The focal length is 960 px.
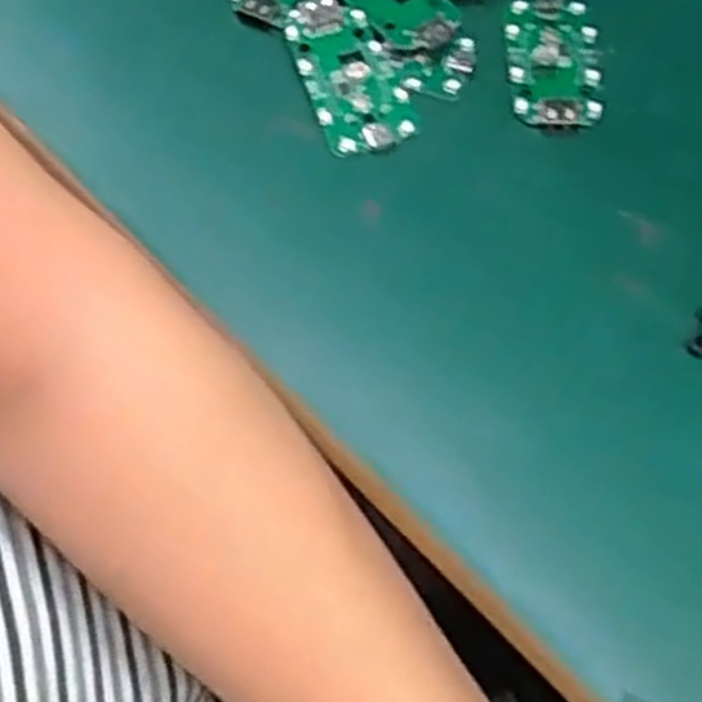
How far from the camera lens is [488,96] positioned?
0.327m

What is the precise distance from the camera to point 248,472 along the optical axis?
0.829ft

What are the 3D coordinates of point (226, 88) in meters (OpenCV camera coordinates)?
(-0.044, -0.092, 0.330)

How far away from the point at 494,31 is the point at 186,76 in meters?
0.113

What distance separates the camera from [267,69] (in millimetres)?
331

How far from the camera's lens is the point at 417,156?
0.317 metres

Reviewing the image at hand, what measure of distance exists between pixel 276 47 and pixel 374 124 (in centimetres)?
5.1

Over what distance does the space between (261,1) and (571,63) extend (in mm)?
115

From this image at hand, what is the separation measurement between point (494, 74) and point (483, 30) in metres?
0.020

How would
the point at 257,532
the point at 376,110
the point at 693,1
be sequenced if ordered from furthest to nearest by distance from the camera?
1. the point at 693,1
2. the point at 376,110
3. the point at 257,532

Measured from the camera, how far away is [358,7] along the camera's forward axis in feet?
1.103

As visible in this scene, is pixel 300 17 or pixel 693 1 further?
pixel 693 1

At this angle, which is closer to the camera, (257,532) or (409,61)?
(257,532)

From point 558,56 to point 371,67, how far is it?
2.67 inches

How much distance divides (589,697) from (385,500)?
0.233 ft

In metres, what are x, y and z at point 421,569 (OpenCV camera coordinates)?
(0.020, 0.060, 0.271)

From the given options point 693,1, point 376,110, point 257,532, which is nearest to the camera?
point 257,532

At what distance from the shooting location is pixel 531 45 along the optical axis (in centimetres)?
33.4

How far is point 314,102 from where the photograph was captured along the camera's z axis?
0.320 m

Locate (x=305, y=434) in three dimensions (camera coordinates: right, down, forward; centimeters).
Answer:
(-1.3, 2.3, 27.1)

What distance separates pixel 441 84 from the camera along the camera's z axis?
328 mm

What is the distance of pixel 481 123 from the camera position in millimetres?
324
